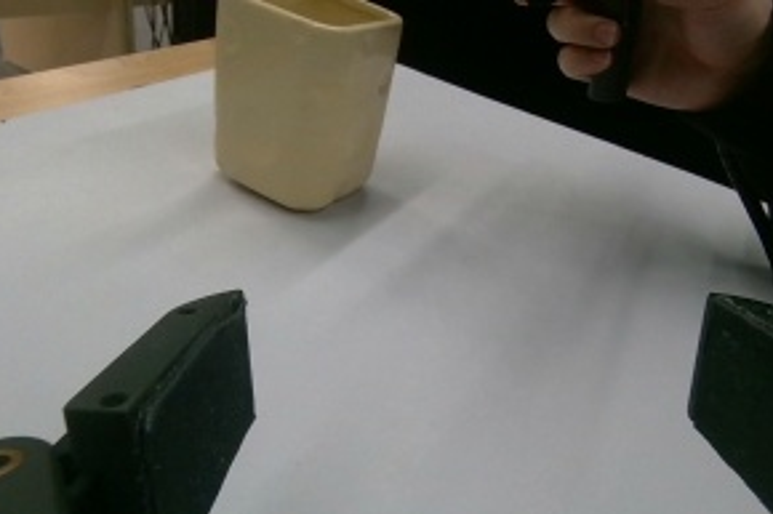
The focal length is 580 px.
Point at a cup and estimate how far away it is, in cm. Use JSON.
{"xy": [305, 49], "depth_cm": 29.4}
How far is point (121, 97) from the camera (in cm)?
42.7
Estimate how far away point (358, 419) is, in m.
0.245
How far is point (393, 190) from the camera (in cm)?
40.9
